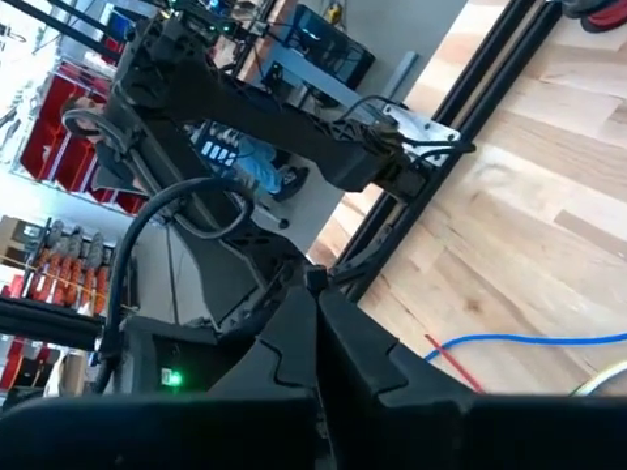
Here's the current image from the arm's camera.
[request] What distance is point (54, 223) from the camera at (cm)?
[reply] ~479 cm
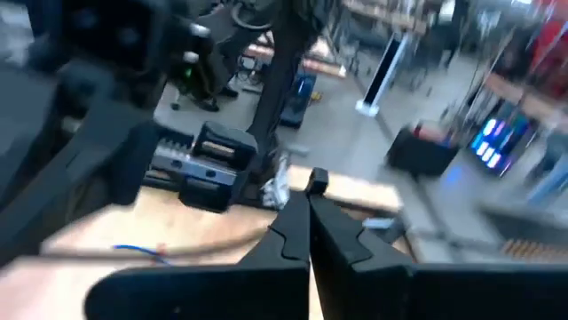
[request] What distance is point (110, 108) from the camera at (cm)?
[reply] ~13 cm
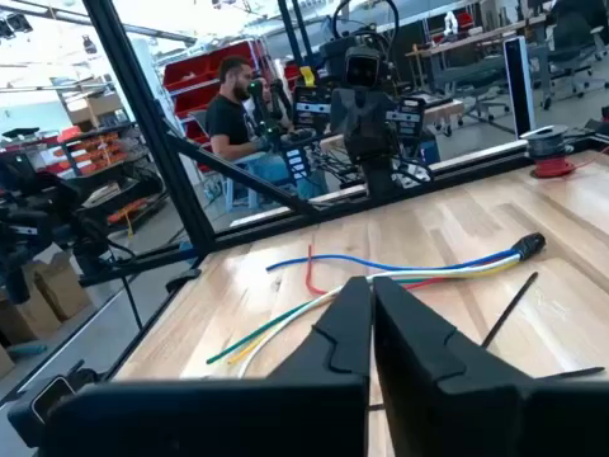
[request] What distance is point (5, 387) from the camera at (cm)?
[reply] ~262 cm
